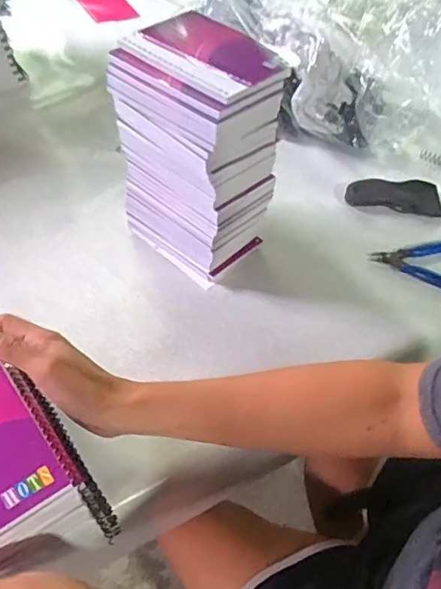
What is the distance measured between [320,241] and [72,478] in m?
0.380

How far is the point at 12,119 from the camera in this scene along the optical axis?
719 millimetres

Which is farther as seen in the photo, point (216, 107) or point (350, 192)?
point (350, 192)

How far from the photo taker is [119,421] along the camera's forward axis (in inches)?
14.02

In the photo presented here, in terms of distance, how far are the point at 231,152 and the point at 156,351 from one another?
195mm

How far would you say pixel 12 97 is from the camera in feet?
2.520

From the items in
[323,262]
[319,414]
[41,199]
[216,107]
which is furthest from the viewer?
[41,199]

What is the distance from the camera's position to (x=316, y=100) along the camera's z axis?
2.108 feet

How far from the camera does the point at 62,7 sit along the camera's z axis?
924mm

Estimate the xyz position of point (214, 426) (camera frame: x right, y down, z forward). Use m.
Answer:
(-0.004, 0.097, 0.360)

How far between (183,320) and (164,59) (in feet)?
0.751

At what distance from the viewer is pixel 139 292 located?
20.91 inches

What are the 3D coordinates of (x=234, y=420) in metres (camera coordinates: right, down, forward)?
(0.011, 0.093, 0.359)

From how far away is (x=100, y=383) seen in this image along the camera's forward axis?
1.163 ft

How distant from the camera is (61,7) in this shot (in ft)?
3.029

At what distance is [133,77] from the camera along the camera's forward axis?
442 millimetres

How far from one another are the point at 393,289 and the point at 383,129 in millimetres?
215

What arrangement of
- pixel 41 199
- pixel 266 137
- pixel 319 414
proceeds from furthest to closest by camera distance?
1. pixel 41 199
2. pixel 266 137
3. pixel 319 414

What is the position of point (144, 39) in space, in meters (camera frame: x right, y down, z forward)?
(-0.062, -0.209, 0.448)

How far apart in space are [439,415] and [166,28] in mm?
401

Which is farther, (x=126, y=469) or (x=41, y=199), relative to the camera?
(x=41, y=199)

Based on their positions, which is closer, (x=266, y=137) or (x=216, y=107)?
(x=216, y=107)

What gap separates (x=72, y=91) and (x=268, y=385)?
587mm
